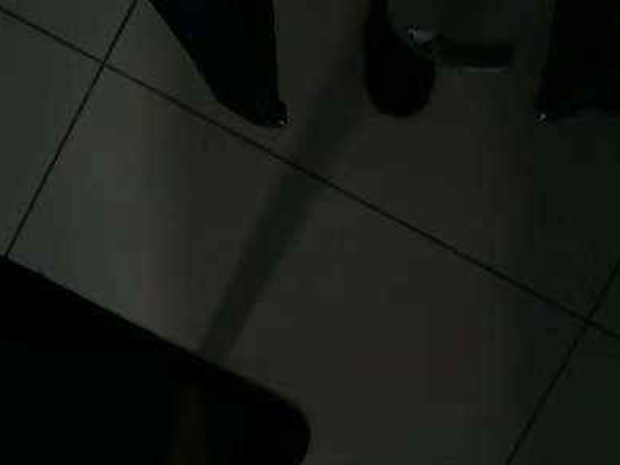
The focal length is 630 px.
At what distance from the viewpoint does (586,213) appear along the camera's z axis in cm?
65.3

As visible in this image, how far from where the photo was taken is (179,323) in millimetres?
710

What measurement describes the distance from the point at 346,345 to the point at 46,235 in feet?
1.14

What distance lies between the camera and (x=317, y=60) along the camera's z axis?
643mm

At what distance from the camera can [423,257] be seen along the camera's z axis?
2.214ft

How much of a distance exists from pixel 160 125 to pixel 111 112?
5.4cm

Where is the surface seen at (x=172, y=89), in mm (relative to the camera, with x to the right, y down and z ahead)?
(-144, -151, 664)

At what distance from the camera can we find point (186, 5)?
8.0cm

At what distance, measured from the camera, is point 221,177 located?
2.219 ft

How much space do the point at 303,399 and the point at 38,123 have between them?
1.359ft

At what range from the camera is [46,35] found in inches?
26.38

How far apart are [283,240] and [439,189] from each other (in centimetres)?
17.5

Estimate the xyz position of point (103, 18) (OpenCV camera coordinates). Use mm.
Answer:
(-216, -225, 661)

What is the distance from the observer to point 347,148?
65.8 centimetres

